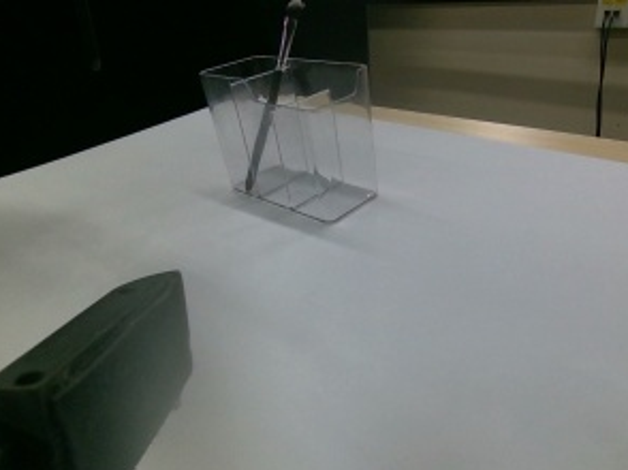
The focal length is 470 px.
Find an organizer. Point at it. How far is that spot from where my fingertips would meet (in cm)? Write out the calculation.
Where the fingertips would meet: pixel (407, 282), depth ≈ 11.2 cm
Organizer: pixel (317, 137), depth ≈ 30.7 cm
Forward = object depth - fingertip depth = 30.7 - 11.2 = 19.5 cm
Right of the fingertips ≈ -4.4 cm
Down from the fingertips ≈ -8.4 cm
Straight-line distance = sqrt(forward^2 + right^2 + down^2) = sqrt(19.5^2 + (-4.4)^2 + (-8.4)^2) = 21.7 cm
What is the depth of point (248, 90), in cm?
32.5
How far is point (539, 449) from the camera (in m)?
0.18
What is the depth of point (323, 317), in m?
0.26
